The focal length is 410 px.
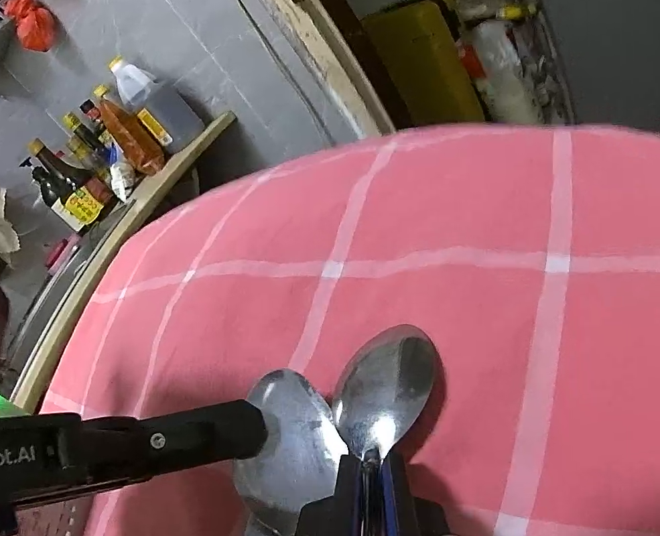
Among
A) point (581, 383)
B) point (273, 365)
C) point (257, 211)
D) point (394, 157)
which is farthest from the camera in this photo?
point (257, 211)

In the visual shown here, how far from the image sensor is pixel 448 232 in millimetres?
181

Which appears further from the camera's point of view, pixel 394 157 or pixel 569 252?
pixel 394 157

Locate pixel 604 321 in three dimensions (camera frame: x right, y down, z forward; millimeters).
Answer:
(92, 14, 116)

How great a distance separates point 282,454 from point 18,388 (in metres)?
0.581

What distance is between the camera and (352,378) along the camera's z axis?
14.4 centimetres

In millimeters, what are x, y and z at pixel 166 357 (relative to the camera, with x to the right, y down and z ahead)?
(-97, 48, 225)

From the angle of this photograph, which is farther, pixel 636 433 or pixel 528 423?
pixel 528 423

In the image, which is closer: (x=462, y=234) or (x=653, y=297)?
(x=653, y=297)

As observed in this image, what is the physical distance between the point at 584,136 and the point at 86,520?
0.373m

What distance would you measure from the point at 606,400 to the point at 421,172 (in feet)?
0.505

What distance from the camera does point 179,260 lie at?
0.938ft

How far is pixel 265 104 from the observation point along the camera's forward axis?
73.3cm

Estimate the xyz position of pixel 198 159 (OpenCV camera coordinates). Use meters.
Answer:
(-0.294, -0.254, 0.878)

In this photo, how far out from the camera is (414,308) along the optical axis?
0.163 metres

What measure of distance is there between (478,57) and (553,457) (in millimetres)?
1493

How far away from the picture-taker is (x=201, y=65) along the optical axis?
2.280 ft

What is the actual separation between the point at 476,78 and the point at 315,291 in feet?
4.721

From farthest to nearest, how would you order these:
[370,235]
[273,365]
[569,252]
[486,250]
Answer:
[370,235], [273,365], [486,250], [569,252]

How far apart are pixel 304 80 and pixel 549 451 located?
699mm

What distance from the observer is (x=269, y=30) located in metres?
0.610

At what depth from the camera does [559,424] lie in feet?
0.338

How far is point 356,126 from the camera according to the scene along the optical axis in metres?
0.724
